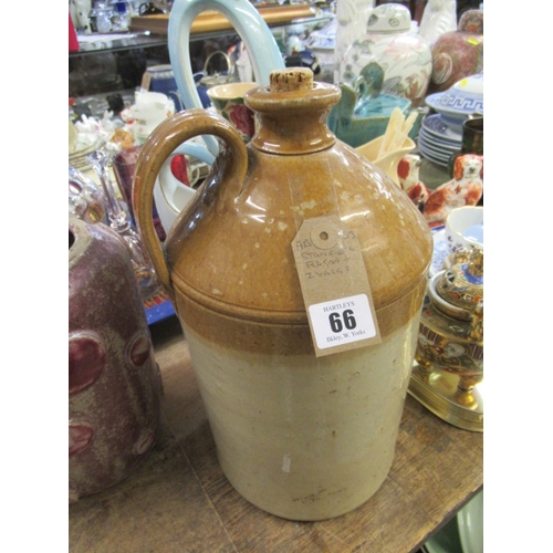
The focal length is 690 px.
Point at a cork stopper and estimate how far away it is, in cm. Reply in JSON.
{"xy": [291, 80], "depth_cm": 56.8}
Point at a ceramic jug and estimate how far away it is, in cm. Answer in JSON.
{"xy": [262, 296], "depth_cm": 55.0}
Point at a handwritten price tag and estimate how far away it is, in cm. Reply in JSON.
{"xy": [334, 287], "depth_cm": 54.5}
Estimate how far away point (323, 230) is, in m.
0.55
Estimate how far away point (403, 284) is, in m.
0.57
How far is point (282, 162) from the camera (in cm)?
57.9
